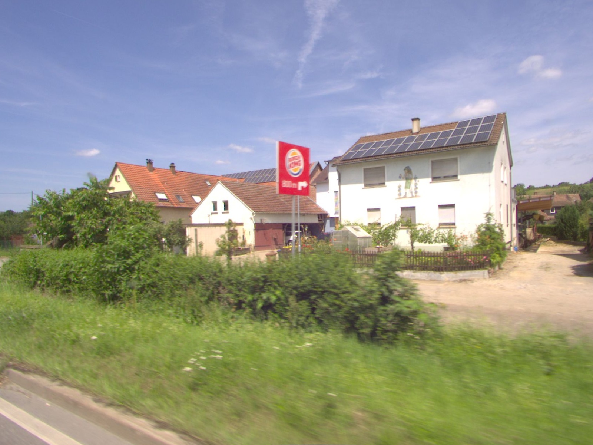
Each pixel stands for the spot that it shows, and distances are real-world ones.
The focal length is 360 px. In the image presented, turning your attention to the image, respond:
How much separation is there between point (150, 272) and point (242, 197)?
25.2 metres

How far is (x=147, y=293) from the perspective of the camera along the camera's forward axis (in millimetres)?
8462

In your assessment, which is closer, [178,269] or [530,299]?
[178,269]

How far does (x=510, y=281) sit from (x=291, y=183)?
1146 centimetres

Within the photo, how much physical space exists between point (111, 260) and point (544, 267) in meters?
19.3

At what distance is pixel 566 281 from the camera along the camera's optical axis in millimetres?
13824

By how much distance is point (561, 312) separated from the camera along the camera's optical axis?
917cm

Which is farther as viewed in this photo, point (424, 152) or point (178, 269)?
point (424, 152)

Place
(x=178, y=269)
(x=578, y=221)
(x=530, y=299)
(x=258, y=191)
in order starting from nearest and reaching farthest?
(x=178, y=269) → (x=530, y=299) → (x=258, y=191) → (x=578, y=221)

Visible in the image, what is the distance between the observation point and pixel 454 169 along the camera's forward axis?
22.5 meters

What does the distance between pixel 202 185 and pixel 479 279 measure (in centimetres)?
4014

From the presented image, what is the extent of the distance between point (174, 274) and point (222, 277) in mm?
1484

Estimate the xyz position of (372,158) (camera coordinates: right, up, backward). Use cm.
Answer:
(533, 425, -2522)

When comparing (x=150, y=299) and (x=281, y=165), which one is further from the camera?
(x=150, y=299)

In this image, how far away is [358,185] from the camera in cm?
2621

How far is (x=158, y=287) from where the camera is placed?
8.82 meters

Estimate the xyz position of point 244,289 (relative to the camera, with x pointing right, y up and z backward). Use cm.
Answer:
(-95, -119, -677)

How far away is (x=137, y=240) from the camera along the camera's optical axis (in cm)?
883

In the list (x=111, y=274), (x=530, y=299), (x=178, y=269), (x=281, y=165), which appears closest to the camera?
(x=281, y=165)

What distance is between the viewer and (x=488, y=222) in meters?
21.1

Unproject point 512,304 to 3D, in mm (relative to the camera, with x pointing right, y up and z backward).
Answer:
(6264, -2293, -10229)

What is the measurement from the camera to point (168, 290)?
8.04 meters

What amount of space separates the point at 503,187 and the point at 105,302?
77.3ft
